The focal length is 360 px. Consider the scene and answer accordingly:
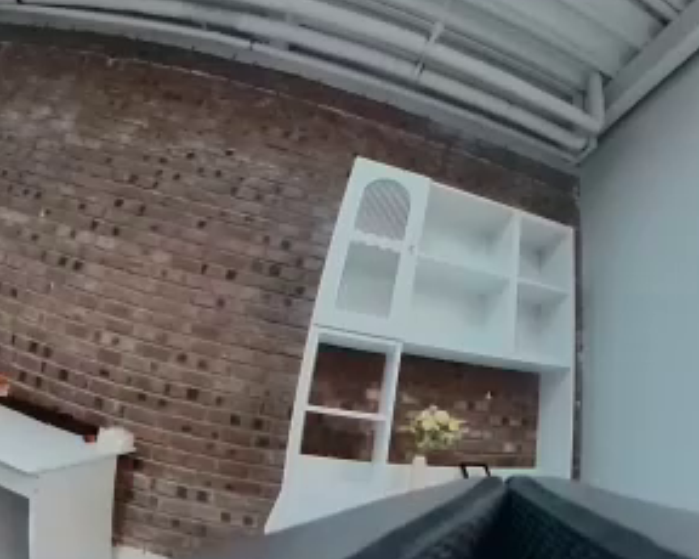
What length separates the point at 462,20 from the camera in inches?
63.82

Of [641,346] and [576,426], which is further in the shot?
[576,426]

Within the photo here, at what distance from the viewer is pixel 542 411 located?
131.8 centimetres

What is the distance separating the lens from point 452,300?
58.10 inches

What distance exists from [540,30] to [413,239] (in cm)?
133.9

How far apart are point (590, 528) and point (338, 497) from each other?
1083 mm

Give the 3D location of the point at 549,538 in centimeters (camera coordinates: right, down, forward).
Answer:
(4.4, 6.6, 7.0)

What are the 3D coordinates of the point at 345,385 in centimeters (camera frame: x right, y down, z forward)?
(-2.6, 39.7, 140.8)

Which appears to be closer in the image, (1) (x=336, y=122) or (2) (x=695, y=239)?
(2) (x=695, y=239)

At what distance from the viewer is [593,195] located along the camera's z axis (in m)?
1.723

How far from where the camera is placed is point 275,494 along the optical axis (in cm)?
127.5

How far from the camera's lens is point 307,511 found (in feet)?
2.761

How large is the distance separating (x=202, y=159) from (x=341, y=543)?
5.853ft

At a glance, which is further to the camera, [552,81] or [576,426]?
[552,81]

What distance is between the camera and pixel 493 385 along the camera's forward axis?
145.7cm

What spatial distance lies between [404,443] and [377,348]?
0.419 metres

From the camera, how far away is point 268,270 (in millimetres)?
1524

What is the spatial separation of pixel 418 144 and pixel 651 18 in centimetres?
137.8

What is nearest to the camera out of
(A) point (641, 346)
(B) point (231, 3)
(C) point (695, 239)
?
(C) point (695, 239)

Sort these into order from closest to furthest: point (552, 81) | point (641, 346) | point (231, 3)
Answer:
point (641, 346), point (231, 3), point (552, 81)

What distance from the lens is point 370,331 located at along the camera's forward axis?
45.93 inches

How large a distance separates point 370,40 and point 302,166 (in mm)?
673

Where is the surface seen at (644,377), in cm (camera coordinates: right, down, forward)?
(114.4, 41.2, 110.6)
